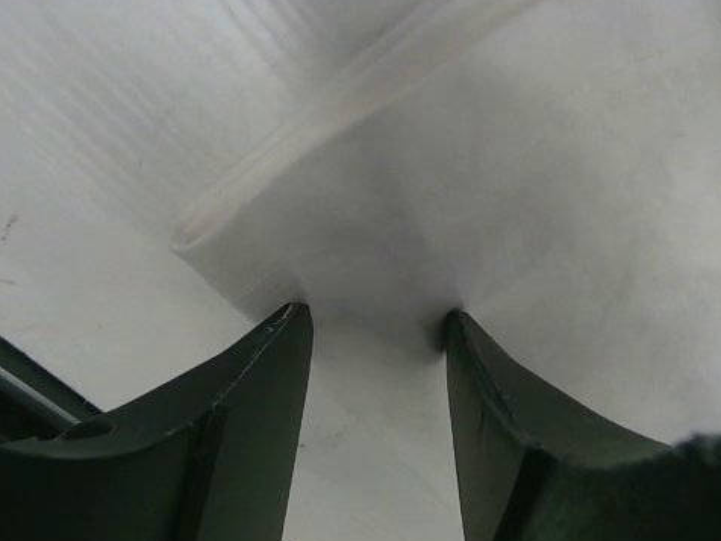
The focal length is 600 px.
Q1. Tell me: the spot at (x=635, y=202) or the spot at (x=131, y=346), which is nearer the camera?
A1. spot at (x=635, y=202)

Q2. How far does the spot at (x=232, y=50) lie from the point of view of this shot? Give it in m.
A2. 0.123

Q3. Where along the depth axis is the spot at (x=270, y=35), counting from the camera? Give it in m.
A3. 0.120

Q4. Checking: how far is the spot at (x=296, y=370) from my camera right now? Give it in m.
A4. 0.135

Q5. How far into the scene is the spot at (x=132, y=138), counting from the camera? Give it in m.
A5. 0.136

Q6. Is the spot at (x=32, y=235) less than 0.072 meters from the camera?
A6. nope

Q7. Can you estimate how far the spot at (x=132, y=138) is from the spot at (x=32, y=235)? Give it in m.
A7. 0.042

